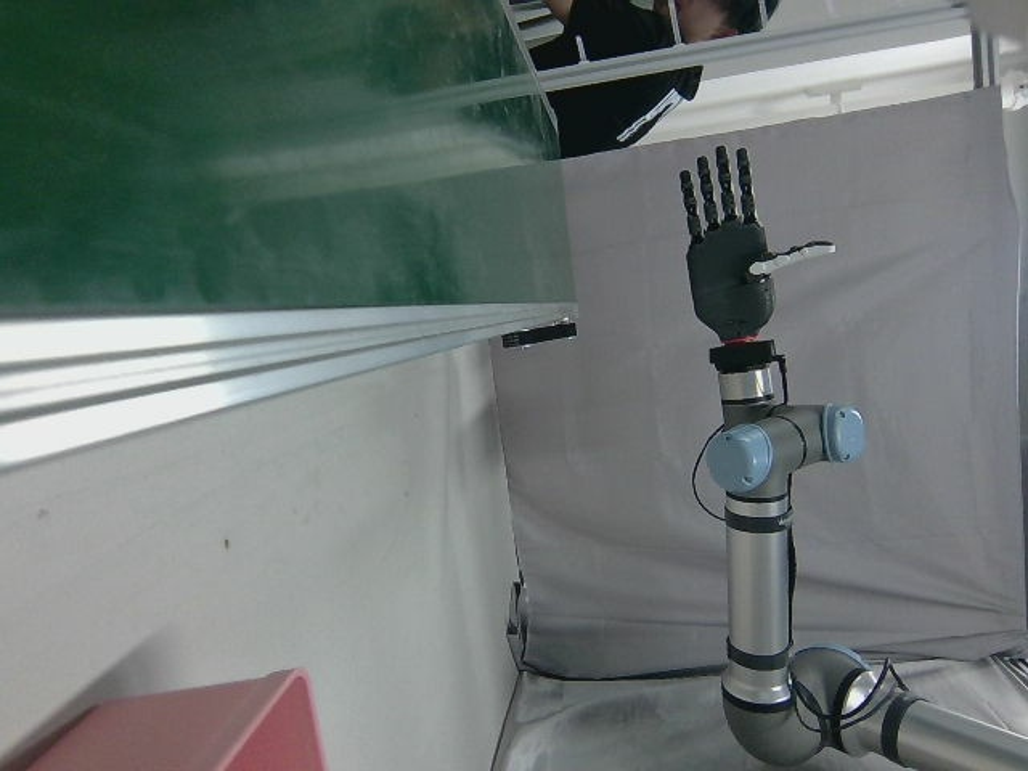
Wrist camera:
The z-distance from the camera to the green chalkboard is 12.8 cm.
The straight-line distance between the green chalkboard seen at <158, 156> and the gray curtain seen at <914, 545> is 149.5 cm.
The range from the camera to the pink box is 36.9 cm.
